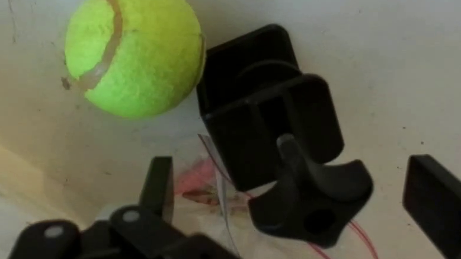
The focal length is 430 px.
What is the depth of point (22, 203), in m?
0.191
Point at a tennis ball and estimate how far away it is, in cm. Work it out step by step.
Position in the image: (134, 44)
Edge pixels: (82, 91), (190, 7)
Size in pixels = sqrt((190 - 82)**2 + (91 - 7)**2) = 137 px
Physical size ~ 5.8 cm
Distance from the camera = focal length * physical size / size in pixels = 430 * 5.8 / 137 = 18.2 cm
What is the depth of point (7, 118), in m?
0.240
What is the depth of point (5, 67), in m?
0.226
